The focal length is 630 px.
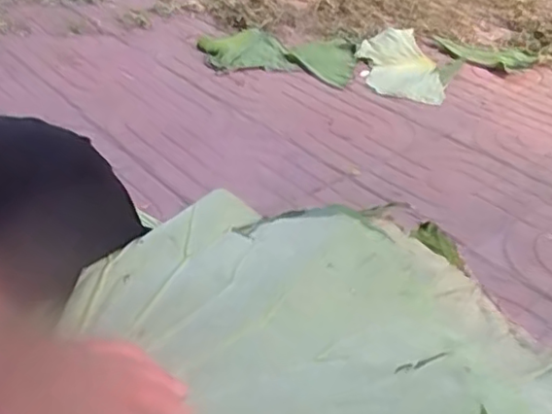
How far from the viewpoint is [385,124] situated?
1482 millimetres

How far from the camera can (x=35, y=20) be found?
1942 mm

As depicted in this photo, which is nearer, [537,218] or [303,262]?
[303,262]

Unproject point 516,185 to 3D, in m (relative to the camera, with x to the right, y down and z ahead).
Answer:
(0.489, -0.044, 1.270)

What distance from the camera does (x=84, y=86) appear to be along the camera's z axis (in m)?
1.602

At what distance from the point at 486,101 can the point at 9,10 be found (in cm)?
147.9

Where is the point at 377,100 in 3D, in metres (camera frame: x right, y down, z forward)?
(0.254, -0.266, 1.574)

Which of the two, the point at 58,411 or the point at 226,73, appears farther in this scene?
the point at 226,73

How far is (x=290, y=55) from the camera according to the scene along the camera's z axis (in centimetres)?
174.2

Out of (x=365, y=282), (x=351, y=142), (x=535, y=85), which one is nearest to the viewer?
(x=365, y=282)

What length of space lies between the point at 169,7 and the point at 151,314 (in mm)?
1758

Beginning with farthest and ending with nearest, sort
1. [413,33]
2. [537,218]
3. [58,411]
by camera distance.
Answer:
1. [413,33]
2. [537,218]
3. [58,411]

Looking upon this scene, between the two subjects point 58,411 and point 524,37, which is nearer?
point 58,411

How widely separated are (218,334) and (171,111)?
1.063 m

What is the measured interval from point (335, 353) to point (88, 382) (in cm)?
18.2

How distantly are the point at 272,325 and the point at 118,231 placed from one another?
0.169 m

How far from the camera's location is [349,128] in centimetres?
143.4

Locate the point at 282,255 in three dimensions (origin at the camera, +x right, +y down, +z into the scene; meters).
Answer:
(0.006, 0.043, 0.567)

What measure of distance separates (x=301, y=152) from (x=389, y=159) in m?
0.189

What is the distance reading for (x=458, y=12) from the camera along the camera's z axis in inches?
80.85

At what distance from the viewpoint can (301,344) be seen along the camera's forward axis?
19.55 inches

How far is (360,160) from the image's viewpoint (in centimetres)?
134.3

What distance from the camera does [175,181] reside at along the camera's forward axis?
4.166 feet
